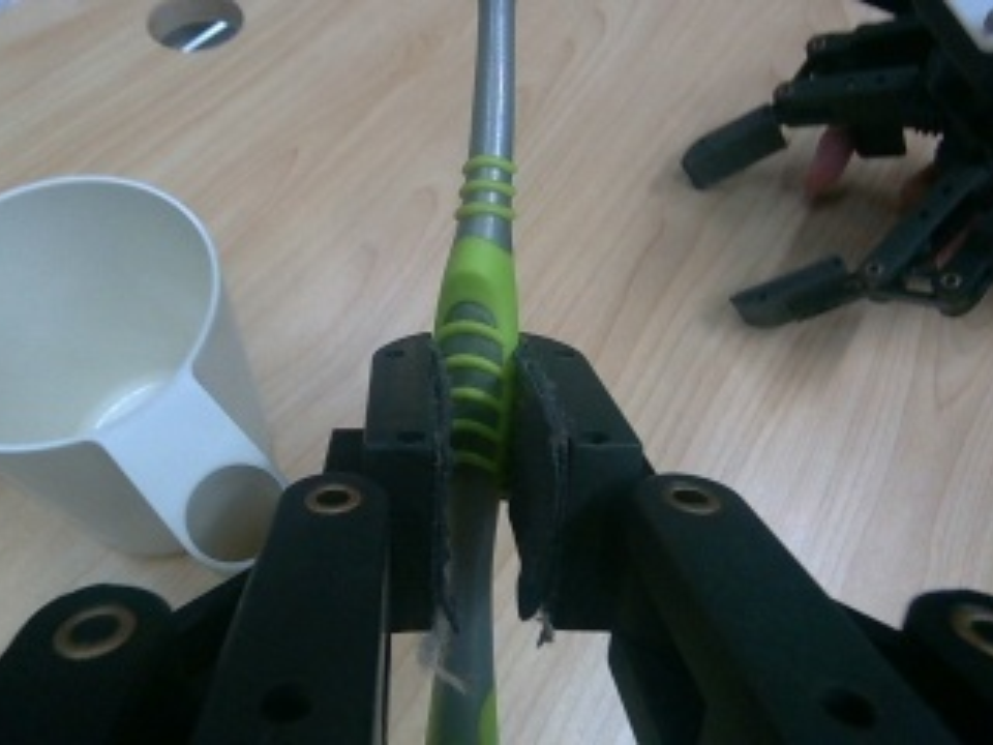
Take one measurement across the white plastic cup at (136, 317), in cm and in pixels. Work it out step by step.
Real size ≈ 7.3 cm
Edge pixels: (31, 490), (196, 219)
Size in pixels = √((196 - 31)² + (490 - 219)²) = 317 px
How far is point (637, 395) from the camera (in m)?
0.25
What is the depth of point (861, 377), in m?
0.26
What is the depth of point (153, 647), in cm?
5.6
